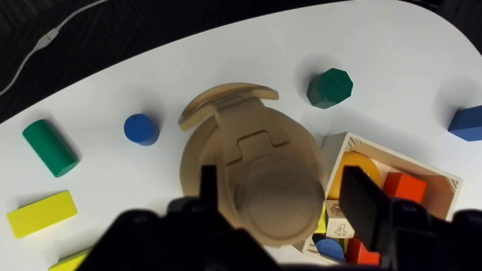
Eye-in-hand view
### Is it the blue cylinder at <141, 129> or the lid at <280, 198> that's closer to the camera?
The lid is in front.

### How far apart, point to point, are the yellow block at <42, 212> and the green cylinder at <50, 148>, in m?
Approximately 0.073 metres.

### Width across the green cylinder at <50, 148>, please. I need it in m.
Probably around 0.033 metres.

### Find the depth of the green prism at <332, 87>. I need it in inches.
15.4 inches.

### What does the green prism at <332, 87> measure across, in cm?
I'd say 5.1 centimetres.

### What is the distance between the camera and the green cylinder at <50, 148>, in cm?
Around 38.8 centimetres.

